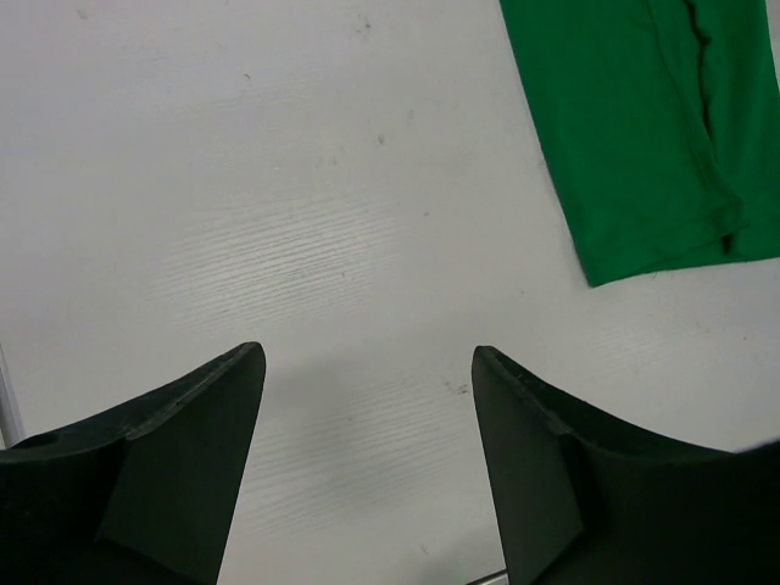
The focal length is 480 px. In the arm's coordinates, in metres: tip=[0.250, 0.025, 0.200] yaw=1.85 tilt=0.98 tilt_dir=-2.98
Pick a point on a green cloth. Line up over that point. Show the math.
Green cloth: at (653, 96)
Where the gripper would land: (330, 347)
Gap right in the picture ~ 0.253 m
Gap up in the picture ~ 0.199 m
Picture right, in the arm's axes = (cos(yaw), sin(yaw)) = (cos(1.85), sin(1.85)) = (-0.276, 0.961)
Picture up, in the arm's axes = (-sin(yaw), cos(yaw)) = (-0.961, -0.276)
Move = gap right * picture right + gap up * picture up = 0.253 * (-0.276, 0.961) + 0.199 * (-0.961, -0.276) = (-0.261, 0.188) m
New position = tip + move = (0.250, 0.025) + (-0.261, 0.188) = (-0.011, 0.213) m
Length of the move = sqrt((-0.261)**2 + 0.188**2) = 0.322 m
Lined up already (within 0.02 m)? 0.322 >= 0.02, so no
